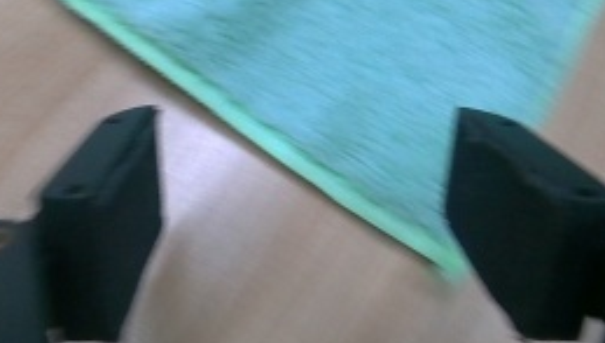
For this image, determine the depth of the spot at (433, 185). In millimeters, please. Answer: 147 mm
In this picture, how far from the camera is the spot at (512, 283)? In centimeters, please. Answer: 8.7 cm
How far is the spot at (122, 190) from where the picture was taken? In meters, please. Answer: 0.077 m
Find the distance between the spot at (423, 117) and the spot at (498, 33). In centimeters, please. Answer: 4.5 cm
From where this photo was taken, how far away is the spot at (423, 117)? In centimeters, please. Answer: 15.4 cm
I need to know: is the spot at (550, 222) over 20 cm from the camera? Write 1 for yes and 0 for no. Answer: 0
